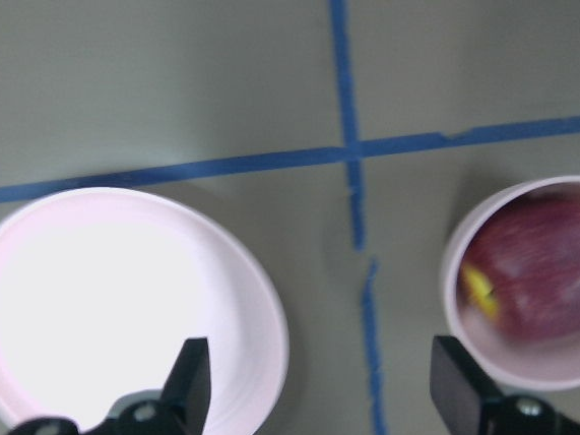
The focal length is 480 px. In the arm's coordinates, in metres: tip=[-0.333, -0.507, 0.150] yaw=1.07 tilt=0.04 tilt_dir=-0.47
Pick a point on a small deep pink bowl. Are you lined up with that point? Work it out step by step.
Small deep pink bowl: at (564, 363)
Spot straight below the gripper: (309, 247)
Error right in the picture ~ 0.145 m
Error up in the picture ~ -0.060 m
Picture right, in the arm's axes = (cos(yaw), sin(yaw)) = (cos(1.07), sin(1.07)) = (0.480, 0.877)
Picture up, in the arm's axes = (-sin(yaw), cos(yaw)) = (-0.877, 0.480)
Move = error right * picture right + error up * picture up = 0.145 * (0.480, 0.877) + (-0.060) * (-0.877, 0.480) = (0.122, 0.098) m
New position = tip + move = (-0.333, -0.507) + (0.122, 0.098) = (-0.211, -0.409) m
Distance to move = sqrt(0.122**2 + 0.098**2) = 0.156 m
Lined up (within 0.02 m)? 0.156 >= 0.02, so no
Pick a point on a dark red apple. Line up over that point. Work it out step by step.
Dark red apple: at (532, 264)
Spot straight below the gripper: (309, 247)
Error right in the picture ~ 0.110 m
Error up in the picture ~ 0.005 m, after correcting for the viewing angle (in raw pixels, the point is below the landing spot)
Picture right, in the arm's axes = (cos(yaw), sin(yaw)) = (cos(1.07), sin(1.07)) = (0.480, 0.877)
Picture up, in the arm's axes = (-sin(yaw), cos(yaw)) = (-0.877, 0.480)
Move = error right * picture right + error up * picture up = 0.110 * (0.480, 0.877) + 0.005 * (-0.877, 0.480) = (0.048, 0.099) m
New position = tip + move = (-0.333, -0.507) + (0.048, 0.099) = (-0.285, -0.408) m
Distance to move = sqrt(0.048**2 + 0.099**2) = 0.110 m
Lined up before moving (within 0.02 m)? 0.110 >= 0.02, so no
